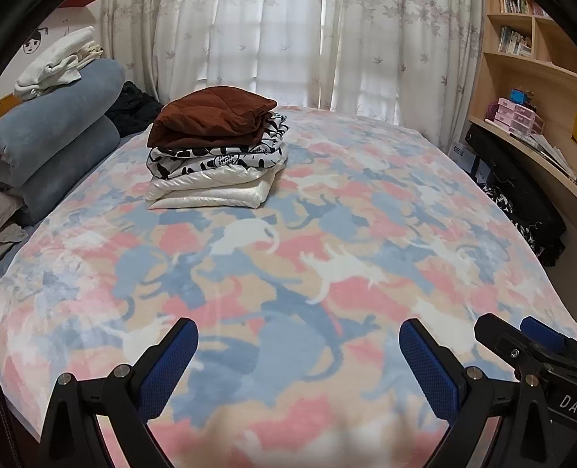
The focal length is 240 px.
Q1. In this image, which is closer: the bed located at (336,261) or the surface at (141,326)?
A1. The surface at (141,326)

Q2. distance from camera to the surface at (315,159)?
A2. About 71.0 centimeters

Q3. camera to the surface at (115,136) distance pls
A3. About 80.7 centimeters

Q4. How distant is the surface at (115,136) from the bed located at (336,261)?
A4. About 106.9 centimeters

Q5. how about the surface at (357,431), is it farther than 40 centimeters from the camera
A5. No

